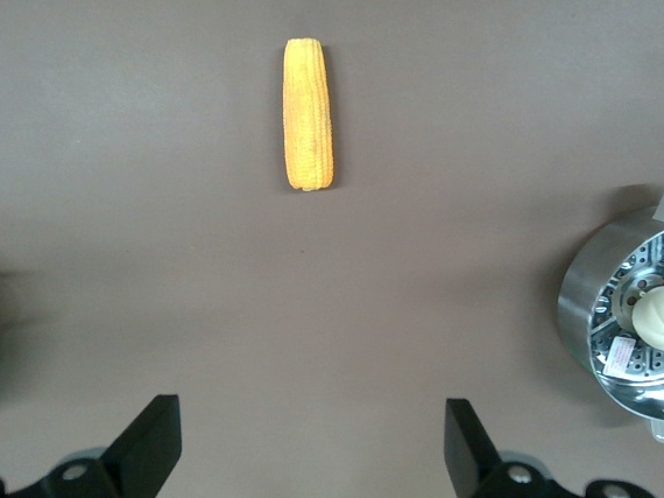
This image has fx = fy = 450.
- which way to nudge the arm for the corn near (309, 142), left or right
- left
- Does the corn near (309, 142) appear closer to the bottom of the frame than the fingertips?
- no
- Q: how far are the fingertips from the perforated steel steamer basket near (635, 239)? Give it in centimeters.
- 43.9 centimeters
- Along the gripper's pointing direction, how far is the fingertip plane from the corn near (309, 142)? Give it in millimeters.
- 319 millimeters
